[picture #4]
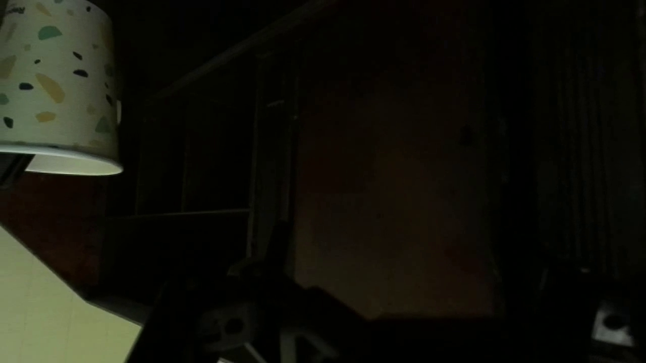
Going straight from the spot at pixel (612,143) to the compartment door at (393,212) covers 10.1 cm.
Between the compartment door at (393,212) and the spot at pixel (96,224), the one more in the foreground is the compartment door at (393,212).
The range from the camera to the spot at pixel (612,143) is 14.6 cm.
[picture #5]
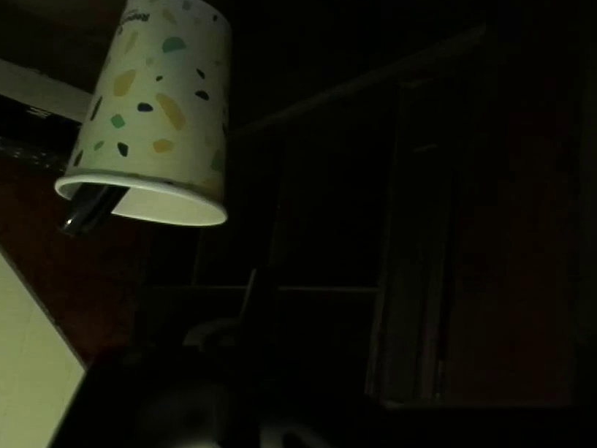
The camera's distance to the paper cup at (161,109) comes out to 26.5 cm.
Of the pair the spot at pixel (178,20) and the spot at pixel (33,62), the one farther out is the spot at pixel (33,62).
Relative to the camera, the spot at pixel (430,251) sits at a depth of 28.9 cm.
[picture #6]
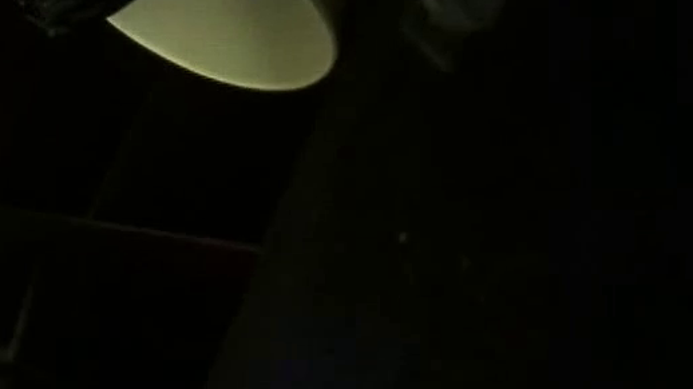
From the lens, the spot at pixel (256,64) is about 31.9 cm away.
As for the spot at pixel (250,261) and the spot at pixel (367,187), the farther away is the spot at pixel (250,261).
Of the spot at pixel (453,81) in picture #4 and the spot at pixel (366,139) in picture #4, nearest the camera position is the spot at pixel (453,81) in picture #4.
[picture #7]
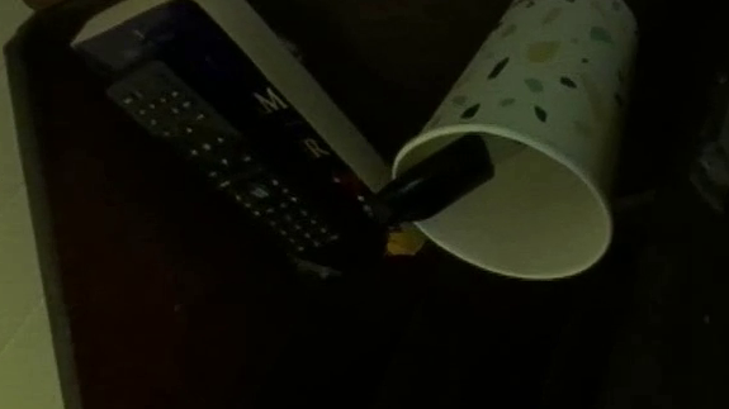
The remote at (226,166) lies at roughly 51.7 cm from the camera.
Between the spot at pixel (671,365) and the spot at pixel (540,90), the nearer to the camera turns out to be the spot at pixel (671,365).
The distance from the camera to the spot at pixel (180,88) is 48.4 cm.
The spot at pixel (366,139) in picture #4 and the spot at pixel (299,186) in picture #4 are 6.4 cm apart.
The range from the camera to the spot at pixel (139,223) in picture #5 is 59.4 cm.
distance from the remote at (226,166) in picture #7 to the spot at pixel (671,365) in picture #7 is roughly 32.7 cm
